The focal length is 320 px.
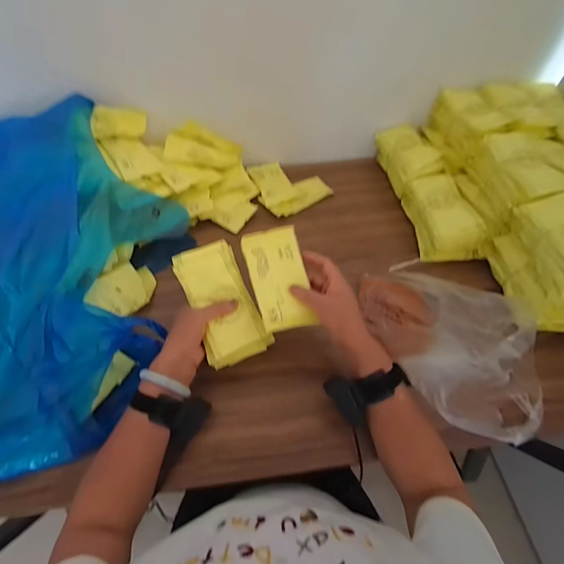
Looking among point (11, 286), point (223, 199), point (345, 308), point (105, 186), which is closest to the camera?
point (345, 308)

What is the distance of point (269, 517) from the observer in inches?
14.15

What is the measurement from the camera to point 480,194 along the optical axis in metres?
0.67

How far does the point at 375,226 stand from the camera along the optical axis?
0.74 m

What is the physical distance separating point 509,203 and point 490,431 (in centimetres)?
38.4

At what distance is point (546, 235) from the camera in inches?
19.92

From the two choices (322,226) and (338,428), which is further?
(322,226)

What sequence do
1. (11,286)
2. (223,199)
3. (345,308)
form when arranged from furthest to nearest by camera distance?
1. (223,199)
2. (11,286)
3. (345,308)

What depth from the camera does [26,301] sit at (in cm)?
48.9

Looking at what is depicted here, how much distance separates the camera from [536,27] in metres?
0.71

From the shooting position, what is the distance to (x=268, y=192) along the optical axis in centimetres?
75.9

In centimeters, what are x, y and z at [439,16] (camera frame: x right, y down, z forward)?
(36.3, -61.0, 74.4)

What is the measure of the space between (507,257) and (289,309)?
423 millimetres

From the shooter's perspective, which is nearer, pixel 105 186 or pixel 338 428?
pixel 338 428

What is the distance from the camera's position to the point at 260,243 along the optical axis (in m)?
0.49

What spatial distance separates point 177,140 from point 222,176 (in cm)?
12.6

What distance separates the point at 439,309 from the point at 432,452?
24.2 centimetres

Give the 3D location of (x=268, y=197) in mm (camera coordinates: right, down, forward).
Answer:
(-30, -195, 748)

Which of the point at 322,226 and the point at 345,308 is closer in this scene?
the point at 345,308

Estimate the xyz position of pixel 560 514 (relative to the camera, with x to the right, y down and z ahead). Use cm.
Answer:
(81.7, 68.3, 95.0)

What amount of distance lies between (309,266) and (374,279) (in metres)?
0.19

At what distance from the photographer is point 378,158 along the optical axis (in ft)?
2.77

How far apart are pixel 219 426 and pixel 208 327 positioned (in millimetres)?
150
